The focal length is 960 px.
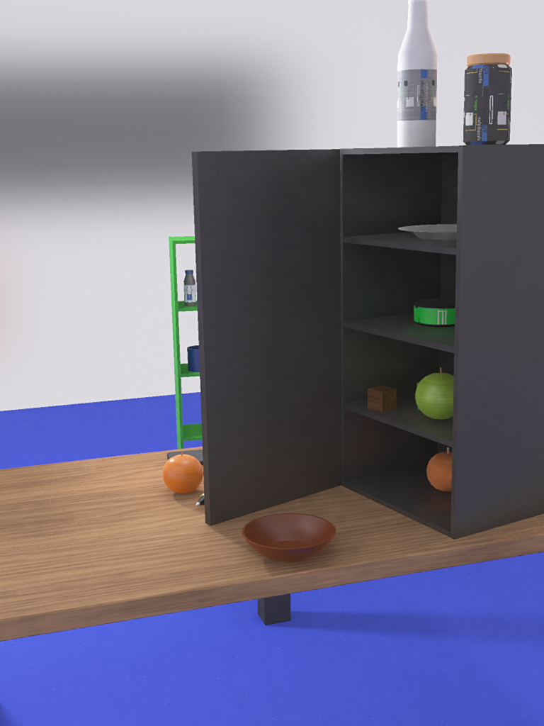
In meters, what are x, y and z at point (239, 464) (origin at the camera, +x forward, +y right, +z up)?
(1.515, -0.051, -0.160)

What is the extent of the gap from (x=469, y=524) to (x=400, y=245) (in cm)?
43.1

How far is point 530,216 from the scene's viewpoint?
1.399 meters

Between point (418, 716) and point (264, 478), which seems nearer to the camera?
point (264, 478)

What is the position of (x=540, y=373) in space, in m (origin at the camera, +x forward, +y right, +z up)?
(1.466, 0.409, -0.016)

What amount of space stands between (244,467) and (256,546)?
20.2 centimetres

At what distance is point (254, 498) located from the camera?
1.546 metres

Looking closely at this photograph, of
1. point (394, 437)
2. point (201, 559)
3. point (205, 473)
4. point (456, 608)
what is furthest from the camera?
point (456, 608)

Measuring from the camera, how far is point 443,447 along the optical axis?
1.750 meters

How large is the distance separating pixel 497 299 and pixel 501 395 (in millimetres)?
145

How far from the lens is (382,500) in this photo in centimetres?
157.5

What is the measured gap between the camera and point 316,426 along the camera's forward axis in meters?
1.608

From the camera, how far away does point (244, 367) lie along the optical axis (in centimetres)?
149.1

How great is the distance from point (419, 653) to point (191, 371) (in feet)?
4.161

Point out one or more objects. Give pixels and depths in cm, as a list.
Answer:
- jar [487,99]: 137.2 cm
- bottle [417,81]: 145.9 cm

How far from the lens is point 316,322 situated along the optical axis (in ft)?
5.159

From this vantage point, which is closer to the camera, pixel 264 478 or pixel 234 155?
pixel 234 155

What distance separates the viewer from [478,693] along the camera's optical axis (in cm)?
271.7
